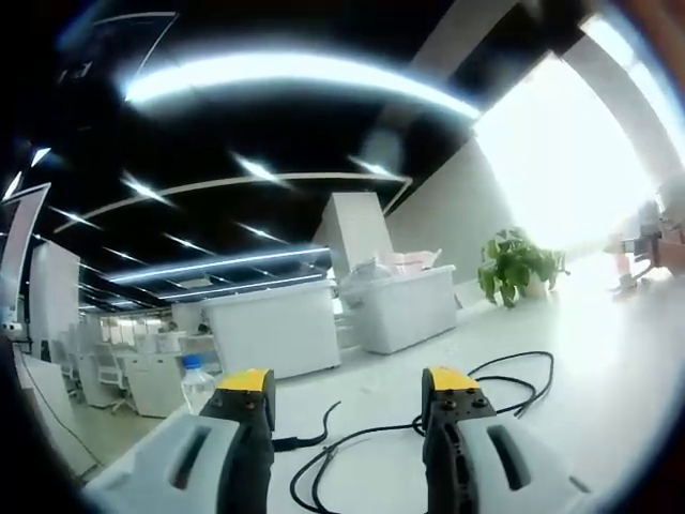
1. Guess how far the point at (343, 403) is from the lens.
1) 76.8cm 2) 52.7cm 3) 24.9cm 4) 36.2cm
4
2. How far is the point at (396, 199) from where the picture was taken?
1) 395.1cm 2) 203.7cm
1
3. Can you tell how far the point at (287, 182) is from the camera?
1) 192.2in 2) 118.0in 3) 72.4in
2
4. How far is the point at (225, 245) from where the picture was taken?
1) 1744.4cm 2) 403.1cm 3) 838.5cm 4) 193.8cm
2
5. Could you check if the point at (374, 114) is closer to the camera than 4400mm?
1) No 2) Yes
2
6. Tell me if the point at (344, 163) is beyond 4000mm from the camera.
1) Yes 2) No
2
